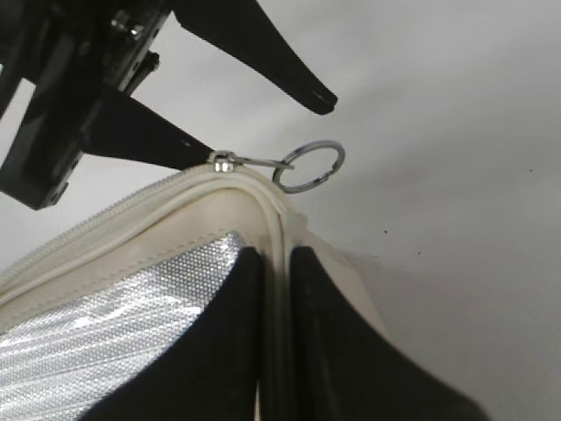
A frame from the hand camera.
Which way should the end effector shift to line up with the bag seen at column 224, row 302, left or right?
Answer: Left.
